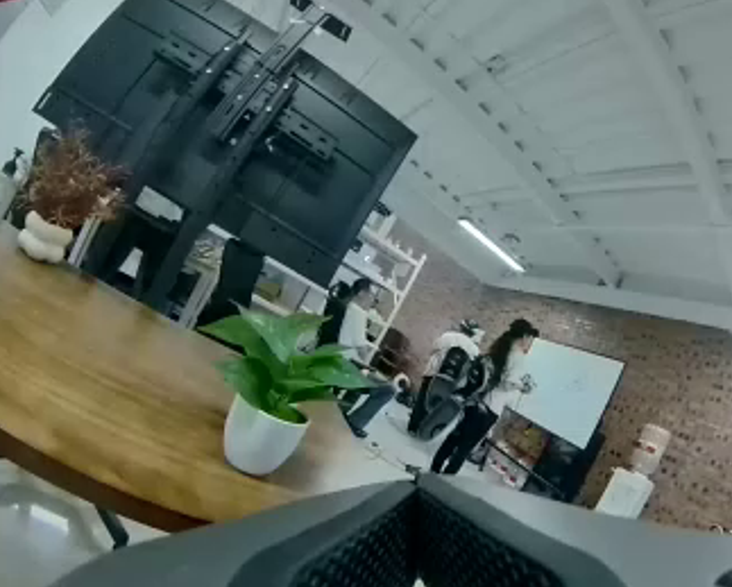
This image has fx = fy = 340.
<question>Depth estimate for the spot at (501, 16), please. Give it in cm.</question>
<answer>170.1 cm.</answer>
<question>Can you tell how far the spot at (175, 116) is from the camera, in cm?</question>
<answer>86.8 cm.</answer>
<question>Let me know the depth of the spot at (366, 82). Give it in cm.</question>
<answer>294.8 cm.</answer>
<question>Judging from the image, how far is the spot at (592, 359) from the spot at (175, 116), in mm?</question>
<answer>3472 mm.</answer>
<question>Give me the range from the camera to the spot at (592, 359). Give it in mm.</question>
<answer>2783 mm.</answer>
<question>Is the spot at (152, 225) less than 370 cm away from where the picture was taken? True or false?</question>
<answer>True.</answer>
